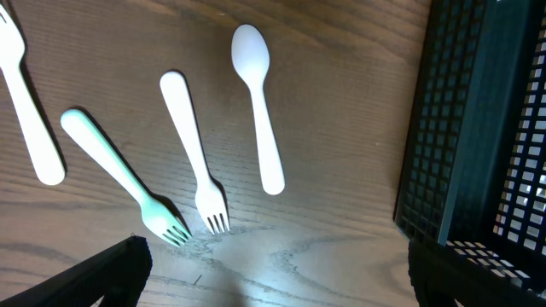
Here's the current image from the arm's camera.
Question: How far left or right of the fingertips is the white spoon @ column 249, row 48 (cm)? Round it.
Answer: About 2 cm left.

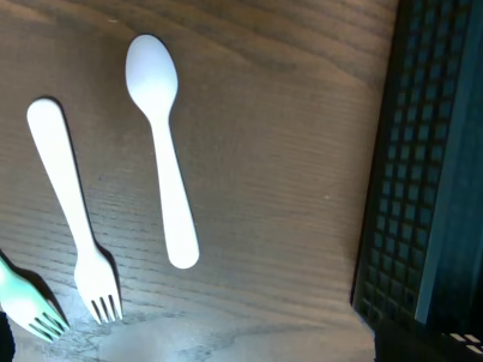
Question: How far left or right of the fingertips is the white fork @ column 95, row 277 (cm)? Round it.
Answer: About 6 cm left.

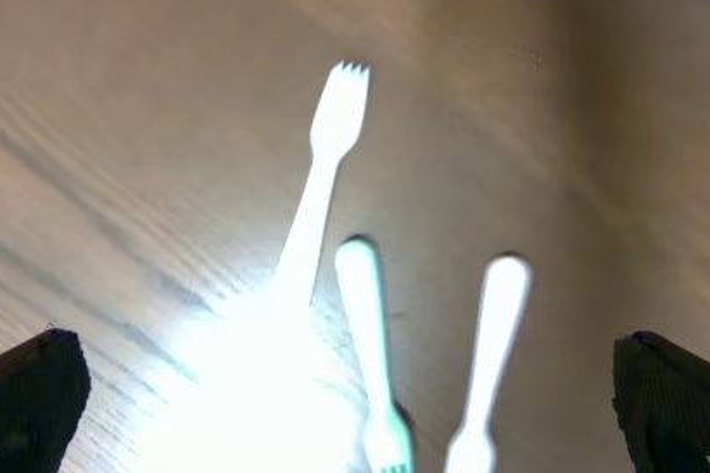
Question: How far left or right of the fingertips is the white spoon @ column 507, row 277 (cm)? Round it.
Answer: About 10 cm right.

